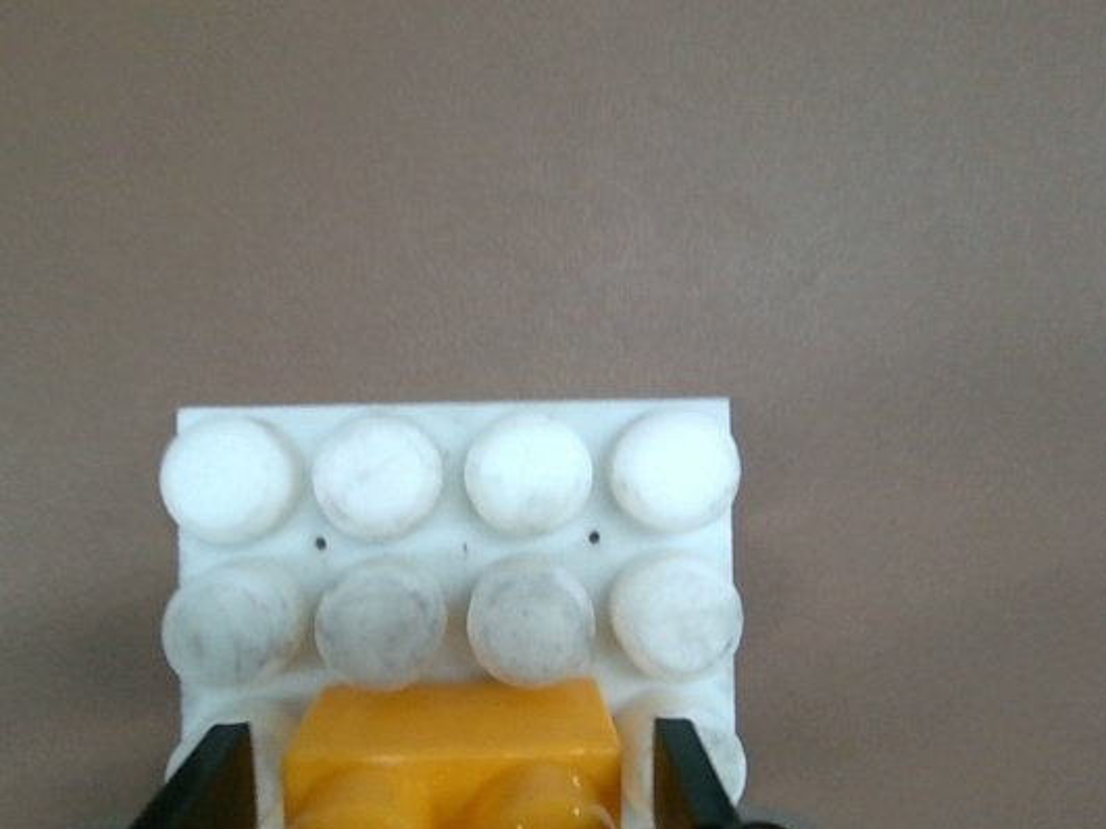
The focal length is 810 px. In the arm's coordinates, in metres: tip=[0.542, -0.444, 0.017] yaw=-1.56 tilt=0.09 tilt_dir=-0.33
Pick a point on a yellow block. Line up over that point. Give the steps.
Yellow block: pixel (453, 809)
Going straight down, the gripper lands at: (455, 747)
Error right in the picture ≈ 0.000 m
Error up in the picture ≈ -0.003 m
Picture right, in the arm's axes = (cos(yaw), sin(yaw)) = (cos(-1.56), sin(-1.56)) = (0.011, -1.000)
Picture up, in the arm's axes = (-sin(yaw), cos(yaw)) = (1.000, 0.011)
Move = error right * picture right + error up * picture up = 0.000 * (0.011, -1.000) + (-0.003) * (1.000, 0.011) = (-0.003, 0.000) m
Goal = tip + move = (0.542, -0.444) + (-0.003, 0.000) = (0.539, -0.444) m
Distance to move = sqrt((-0.003)^2 + 0.000^2) = 0.003 m
Lined up already (within 0.02 m)? 0.003 < 0.02, so yes
